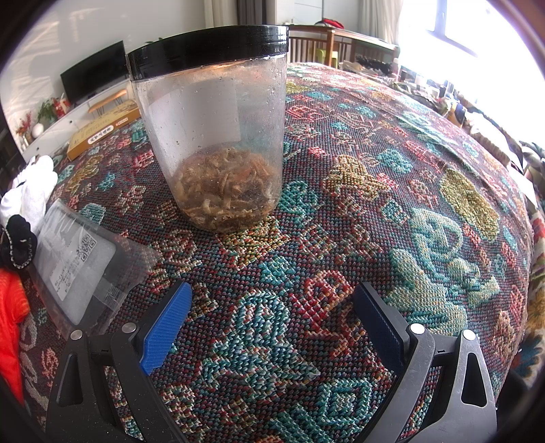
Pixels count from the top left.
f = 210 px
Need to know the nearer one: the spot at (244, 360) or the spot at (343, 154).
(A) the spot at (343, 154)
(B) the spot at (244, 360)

B

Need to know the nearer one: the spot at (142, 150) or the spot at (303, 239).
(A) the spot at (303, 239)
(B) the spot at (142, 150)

A

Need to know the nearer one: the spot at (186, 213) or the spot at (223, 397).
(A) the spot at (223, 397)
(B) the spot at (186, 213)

A

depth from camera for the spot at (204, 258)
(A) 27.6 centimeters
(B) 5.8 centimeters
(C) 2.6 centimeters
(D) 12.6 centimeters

D

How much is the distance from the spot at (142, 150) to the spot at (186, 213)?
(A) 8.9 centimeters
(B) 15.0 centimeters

B

